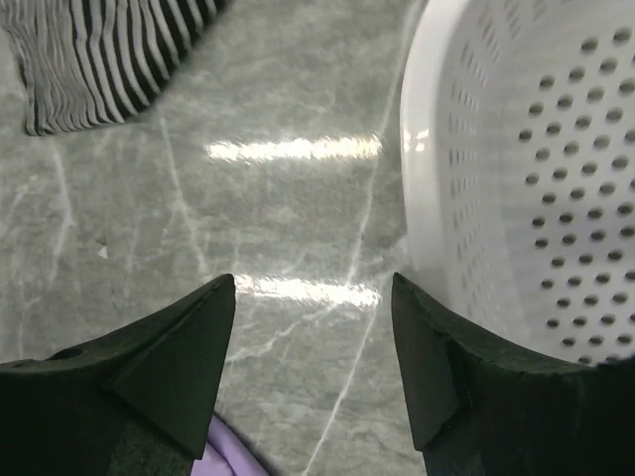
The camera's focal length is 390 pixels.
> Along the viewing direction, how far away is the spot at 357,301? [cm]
23.7
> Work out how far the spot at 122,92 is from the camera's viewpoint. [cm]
24.0
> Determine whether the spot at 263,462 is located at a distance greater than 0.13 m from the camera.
yep
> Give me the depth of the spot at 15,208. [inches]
12.8
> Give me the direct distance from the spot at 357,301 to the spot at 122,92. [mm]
194
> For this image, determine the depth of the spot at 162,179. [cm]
26.7
